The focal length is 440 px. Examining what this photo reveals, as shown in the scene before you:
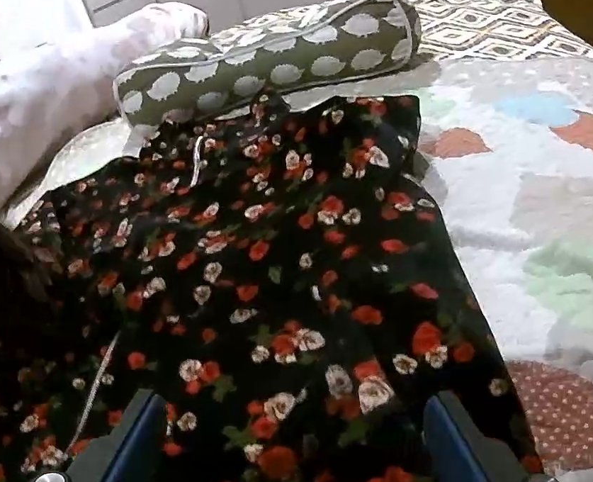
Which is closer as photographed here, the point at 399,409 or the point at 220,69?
the point at 399,409

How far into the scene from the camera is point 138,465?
86mm

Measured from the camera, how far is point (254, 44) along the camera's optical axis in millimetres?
534

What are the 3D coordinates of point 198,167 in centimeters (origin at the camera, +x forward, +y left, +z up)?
(43.1, 9.9, 7.5)

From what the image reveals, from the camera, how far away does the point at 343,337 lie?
21.5cm

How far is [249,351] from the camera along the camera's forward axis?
234 millimetres

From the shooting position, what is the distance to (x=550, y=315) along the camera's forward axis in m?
0.21

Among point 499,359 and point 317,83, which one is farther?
point 317,83

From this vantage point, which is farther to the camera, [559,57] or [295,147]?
[559,57]

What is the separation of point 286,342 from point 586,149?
0.31 metres

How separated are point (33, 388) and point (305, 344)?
19.6cm

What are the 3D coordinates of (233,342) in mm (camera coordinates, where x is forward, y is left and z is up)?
(243, 36, -57)

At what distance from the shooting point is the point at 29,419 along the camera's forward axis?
0.23 metres

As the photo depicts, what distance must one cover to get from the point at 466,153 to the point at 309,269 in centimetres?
19.3

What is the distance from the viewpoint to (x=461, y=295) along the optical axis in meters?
0.21

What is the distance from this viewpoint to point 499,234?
0.883 ft

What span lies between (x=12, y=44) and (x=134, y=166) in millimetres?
1777

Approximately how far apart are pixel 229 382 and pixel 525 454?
0.495 ft

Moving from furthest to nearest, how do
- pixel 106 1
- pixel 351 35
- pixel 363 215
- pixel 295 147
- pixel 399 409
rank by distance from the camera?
pixel 106 1, pixel 351 35, pixel 295 147, pixel 363 215, pixel 399 409

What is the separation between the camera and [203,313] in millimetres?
267

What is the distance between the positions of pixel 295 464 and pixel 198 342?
10.3 centimetres

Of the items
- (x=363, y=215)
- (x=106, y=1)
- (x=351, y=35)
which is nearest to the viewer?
(x=363, y=215)

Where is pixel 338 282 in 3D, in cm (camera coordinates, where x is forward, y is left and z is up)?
(24.5, -2.4, -2.3)
